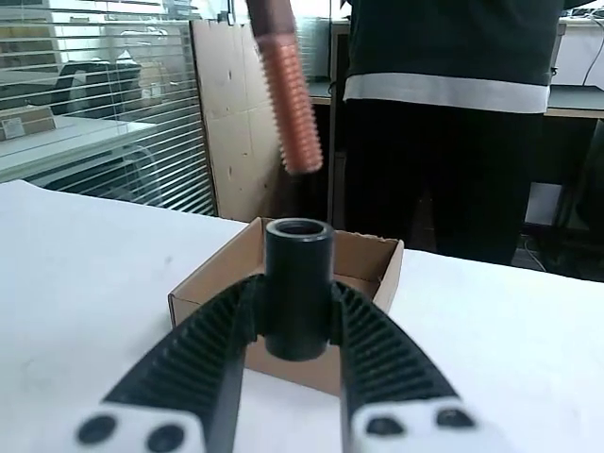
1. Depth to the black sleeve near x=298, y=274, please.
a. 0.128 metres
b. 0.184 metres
a.
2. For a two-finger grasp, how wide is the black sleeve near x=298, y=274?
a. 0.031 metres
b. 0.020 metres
b.
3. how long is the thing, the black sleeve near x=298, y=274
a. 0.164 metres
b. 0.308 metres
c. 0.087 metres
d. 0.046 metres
d.
